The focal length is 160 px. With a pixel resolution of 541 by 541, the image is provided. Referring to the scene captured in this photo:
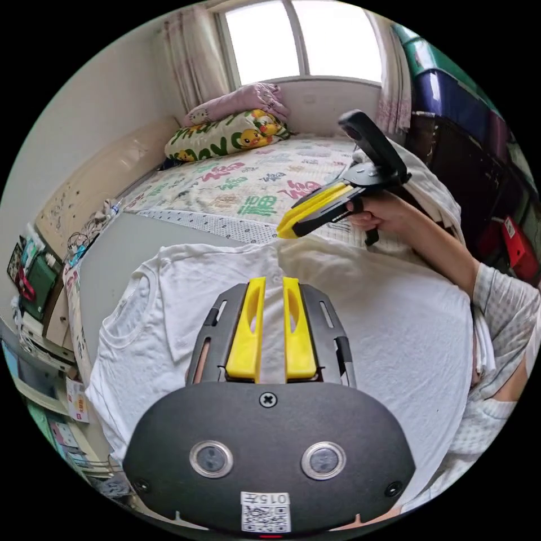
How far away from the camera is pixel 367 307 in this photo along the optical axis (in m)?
0.288

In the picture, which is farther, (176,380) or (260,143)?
(260,143)

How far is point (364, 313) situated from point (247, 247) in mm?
337

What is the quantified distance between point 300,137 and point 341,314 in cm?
202.6

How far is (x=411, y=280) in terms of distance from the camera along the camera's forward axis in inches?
11.84

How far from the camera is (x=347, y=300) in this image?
11.96 inches

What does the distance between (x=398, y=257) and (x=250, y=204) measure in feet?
1.800

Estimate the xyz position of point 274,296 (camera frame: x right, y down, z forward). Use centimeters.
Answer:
(0.2, 4.2, 32.9)

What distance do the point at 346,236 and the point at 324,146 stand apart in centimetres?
125.7

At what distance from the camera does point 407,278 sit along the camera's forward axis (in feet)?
1.001

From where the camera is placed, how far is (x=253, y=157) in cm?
101.7

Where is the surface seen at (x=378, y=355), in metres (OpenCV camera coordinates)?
(0.196, 0.145, 0.232)

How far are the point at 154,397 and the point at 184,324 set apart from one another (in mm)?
197

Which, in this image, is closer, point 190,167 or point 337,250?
point 337,250

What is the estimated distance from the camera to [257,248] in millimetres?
414

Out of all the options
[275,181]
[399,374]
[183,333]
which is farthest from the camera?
[275,181]

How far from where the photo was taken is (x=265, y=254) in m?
0.397

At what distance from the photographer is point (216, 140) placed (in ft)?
3.797

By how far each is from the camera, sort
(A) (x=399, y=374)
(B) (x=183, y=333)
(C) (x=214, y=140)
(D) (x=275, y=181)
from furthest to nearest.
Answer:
(C) (x=214, y=140) → (D) (x=275, y=181) → (B) (x=183, y=333) → (A) (x=399, y=374)

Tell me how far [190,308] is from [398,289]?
492 millimetres

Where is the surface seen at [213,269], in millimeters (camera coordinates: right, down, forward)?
(-156, -18, 402)

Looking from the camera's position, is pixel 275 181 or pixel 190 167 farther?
pixel 190 167

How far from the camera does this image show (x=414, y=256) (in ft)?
1.103
